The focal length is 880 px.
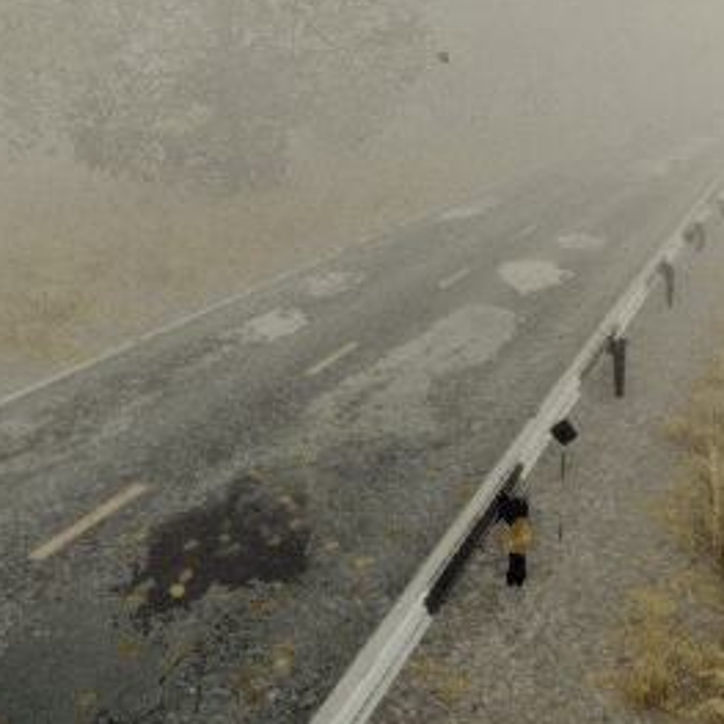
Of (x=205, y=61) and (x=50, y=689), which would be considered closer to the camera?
(x=50, y=689)

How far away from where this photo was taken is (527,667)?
824cm

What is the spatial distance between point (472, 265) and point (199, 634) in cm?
1252

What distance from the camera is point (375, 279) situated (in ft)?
61.9

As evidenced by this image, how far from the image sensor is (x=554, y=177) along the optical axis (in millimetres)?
31092

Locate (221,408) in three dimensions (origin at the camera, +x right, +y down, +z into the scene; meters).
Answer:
(-1.82, 0.53, 12.97)

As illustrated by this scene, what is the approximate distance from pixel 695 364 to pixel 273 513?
7894mm

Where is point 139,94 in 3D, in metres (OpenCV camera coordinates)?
(-5.92, -7.37, 24.37)

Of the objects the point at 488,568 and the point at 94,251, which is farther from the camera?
the point at 94,251

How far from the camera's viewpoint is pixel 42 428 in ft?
42.0

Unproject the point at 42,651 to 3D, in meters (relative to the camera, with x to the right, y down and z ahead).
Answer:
(-2.56, 2.30, 8.55)

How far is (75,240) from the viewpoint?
2289 cm

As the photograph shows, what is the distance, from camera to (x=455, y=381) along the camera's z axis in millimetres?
13606

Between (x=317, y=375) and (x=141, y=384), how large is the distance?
255 centimetres

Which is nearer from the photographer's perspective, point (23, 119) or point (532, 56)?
point (23, 119)

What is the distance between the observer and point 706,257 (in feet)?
69.1

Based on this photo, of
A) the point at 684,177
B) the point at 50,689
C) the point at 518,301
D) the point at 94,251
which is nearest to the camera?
the point at 50,689

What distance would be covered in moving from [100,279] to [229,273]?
2.73m

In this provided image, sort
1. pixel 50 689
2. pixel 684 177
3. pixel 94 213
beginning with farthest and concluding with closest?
pixel 684 177, pixel 94 213, pixel 50 689

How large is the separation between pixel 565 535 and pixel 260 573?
3290mm
